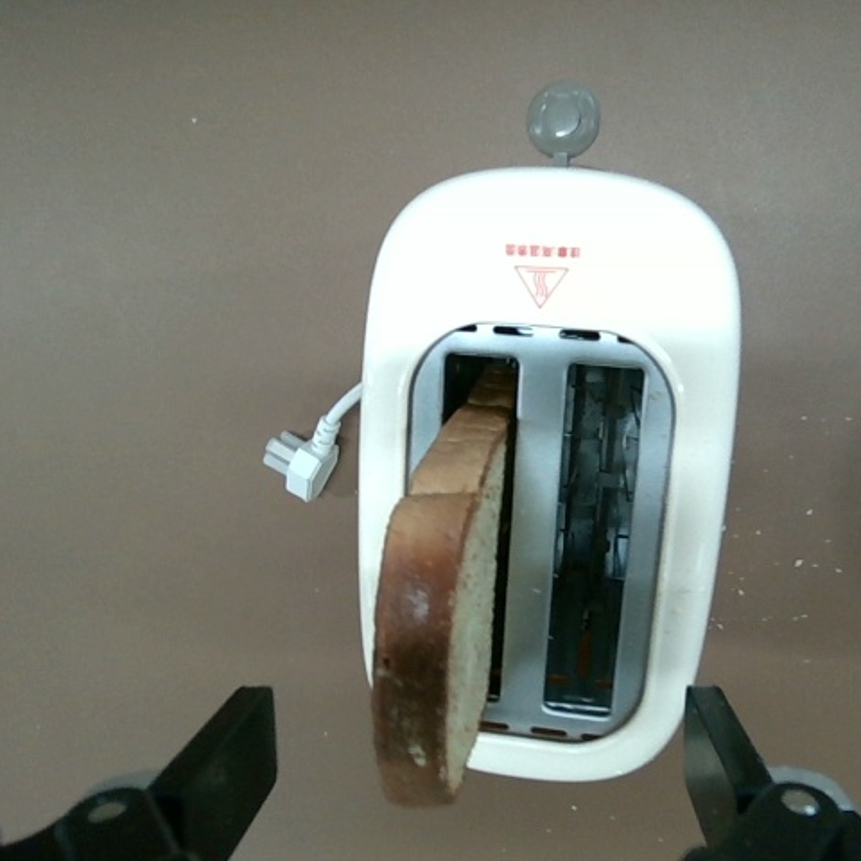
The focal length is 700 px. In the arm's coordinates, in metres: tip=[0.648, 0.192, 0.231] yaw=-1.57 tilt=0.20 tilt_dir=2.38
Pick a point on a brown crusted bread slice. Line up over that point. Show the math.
Brown crusted bread slice: at (440, 601)
Where the gripper would land: (530, 559)
Offset right in the picture ≈ -0.011 m
Offset up in the picture ≈ 0.021 m (as if seen from straight overhead; perspective puts the point's pixel below the landing spot)
Picture right, in the arm's axes = (cos(yaw), sin(yaw)) = (cos(-1.57), sin(-1.57)) = (0.001, -1.000)
Picture up, in the arm's axes = (-sin(yaw), cos(yaw)) = (1.000, 0.001)
Move = offset right · picture right + offset up · picture up = -0.011 · (0.001, -1.000) + 0.021 · (1.000, 0.001) = (0.021, 0.011) m
New position = tip + move = (0.648, 0.192) + (0.021, 0.011) = (0.669, 0.203) m
Distance to move = √(0.021² + 0.011²) = 0.024 m
Lined up to begin with (within 0.02 m)? 0.024 ≥ 0.02, so no
